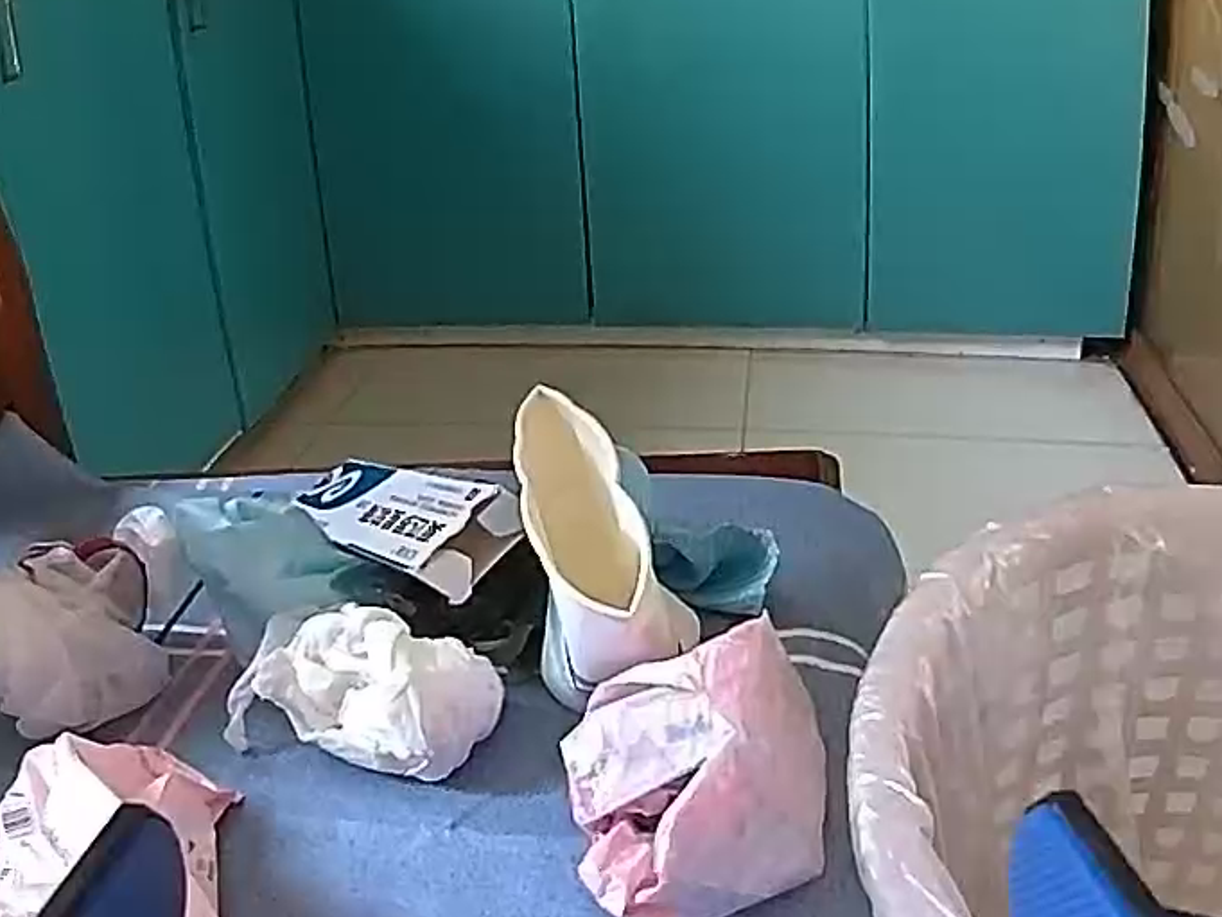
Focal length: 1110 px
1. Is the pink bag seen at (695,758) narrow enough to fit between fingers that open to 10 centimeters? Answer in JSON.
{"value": true}
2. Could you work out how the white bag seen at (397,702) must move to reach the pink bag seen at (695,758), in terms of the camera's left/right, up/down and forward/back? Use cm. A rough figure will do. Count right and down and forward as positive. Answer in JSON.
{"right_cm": 8, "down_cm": 0, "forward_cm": -5}
